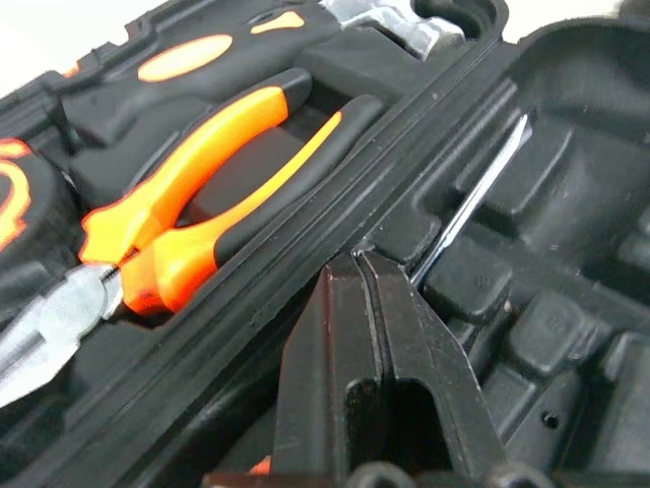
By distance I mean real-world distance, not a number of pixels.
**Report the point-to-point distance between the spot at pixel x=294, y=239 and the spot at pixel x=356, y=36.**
10.0cm

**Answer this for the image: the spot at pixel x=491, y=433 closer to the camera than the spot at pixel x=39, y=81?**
yes

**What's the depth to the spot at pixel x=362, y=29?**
15.8cm

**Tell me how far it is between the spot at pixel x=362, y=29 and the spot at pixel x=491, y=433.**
15.3cm

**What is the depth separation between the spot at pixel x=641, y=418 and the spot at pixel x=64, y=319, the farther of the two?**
2.3cm

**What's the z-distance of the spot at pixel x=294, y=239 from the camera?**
9.8cm

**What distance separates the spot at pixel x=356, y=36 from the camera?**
15.5cm

